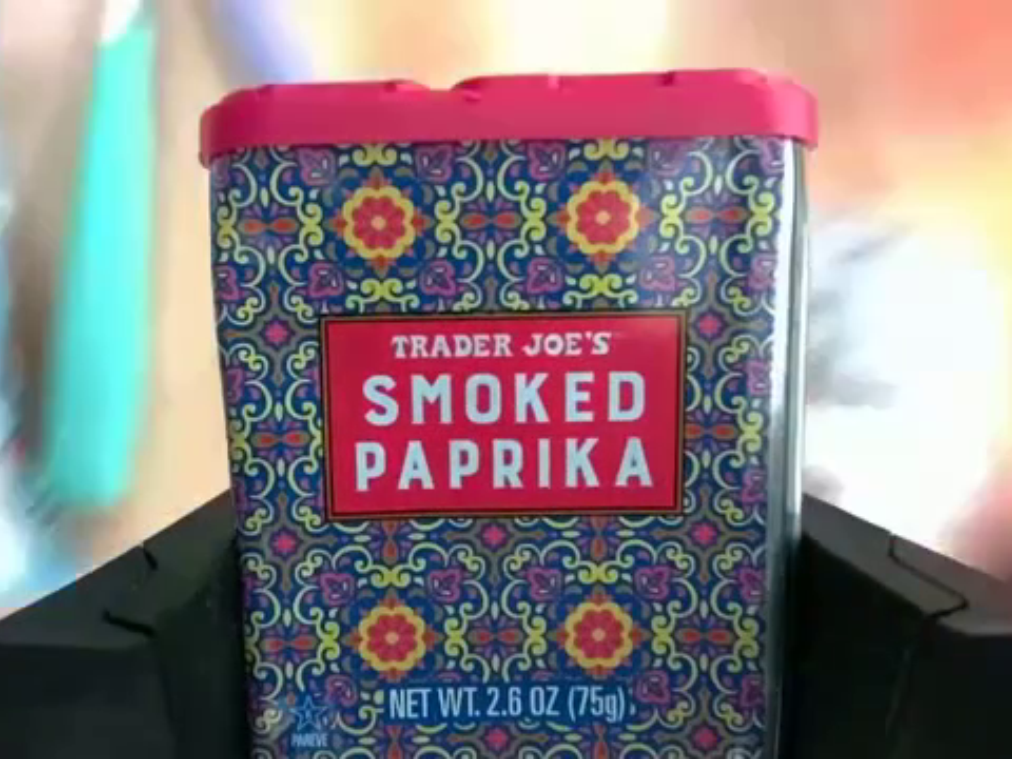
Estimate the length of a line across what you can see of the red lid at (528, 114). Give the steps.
Real size ≈ 6.2 cm
Edges: (202, 126), (817, 105)
Size in the image = √((817 - 202)² + (126 - 105)²) = 615 px
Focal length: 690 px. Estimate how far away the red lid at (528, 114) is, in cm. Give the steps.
Distance from the camera = focal length · real size / size in the image = 690 · 6.2 / 615 = 7.0 cm
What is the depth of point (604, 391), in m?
0.07
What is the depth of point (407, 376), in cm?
7.1
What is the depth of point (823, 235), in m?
0.22
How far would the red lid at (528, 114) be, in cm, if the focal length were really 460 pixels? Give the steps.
Distance from the camera = focal length · real size / size in the image = 460 · 6.2 / 615 = 4.6 cm
